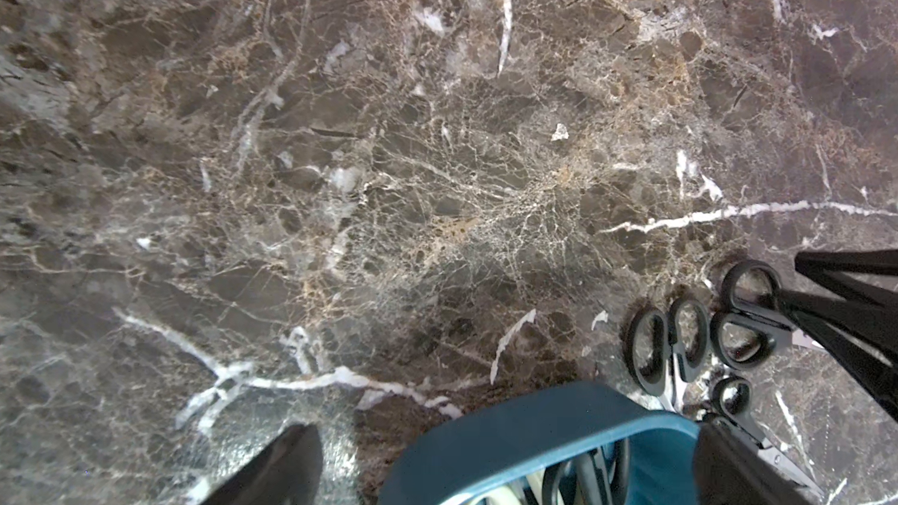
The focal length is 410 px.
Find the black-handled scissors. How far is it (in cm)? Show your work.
Position in the image: (677, 356)
Edge pixels: (645, 391), (687, 295)
Size in the image = sqrt((687 - 645)^2 + (391 - 295)^2) = 105 px
True size: about 6.0 cm
Distance from the camera = focal length * true size / size in the image = 410 * 6.0 / 105 = 23.4 cm
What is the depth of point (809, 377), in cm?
30.1
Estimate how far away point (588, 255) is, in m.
0.228
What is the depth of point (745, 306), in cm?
25.8
